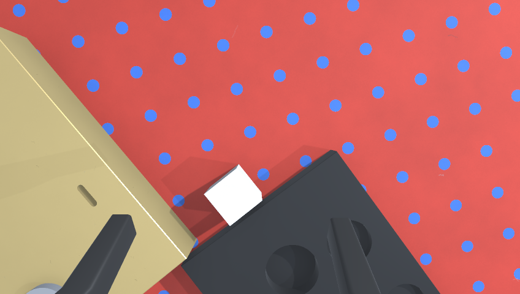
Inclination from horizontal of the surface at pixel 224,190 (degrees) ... 0 deg
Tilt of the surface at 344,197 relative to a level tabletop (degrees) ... 0 deg
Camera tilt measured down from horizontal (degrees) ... 87 deg
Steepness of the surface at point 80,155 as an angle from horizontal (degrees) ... 0 deg
